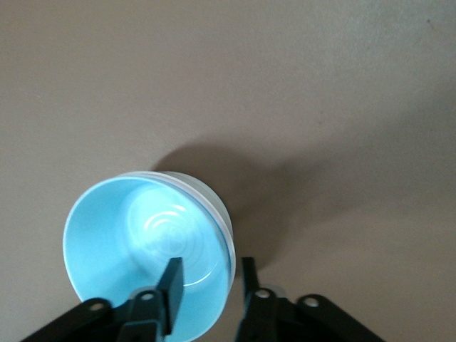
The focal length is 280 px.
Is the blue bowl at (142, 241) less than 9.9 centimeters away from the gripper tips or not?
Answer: yes
